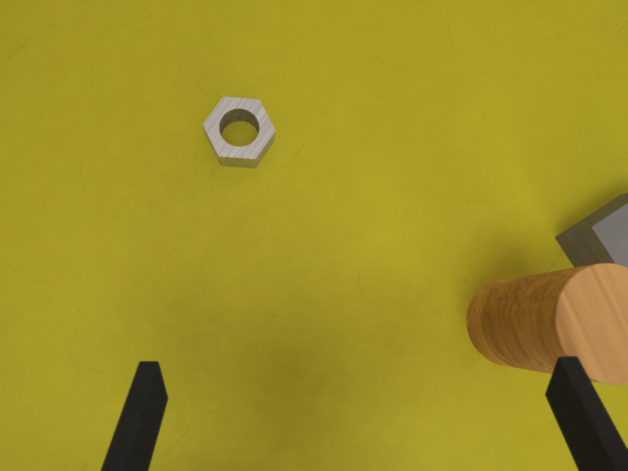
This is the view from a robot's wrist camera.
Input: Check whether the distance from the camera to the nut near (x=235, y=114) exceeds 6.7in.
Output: yep
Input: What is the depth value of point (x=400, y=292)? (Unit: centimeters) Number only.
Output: 28.2
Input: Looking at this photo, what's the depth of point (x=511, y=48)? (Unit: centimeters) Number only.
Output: 31.3
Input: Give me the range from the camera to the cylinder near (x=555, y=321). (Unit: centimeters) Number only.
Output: 19.9
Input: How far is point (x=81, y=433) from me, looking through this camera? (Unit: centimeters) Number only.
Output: 25.4
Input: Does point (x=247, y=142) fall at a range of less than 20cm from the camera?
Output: nope
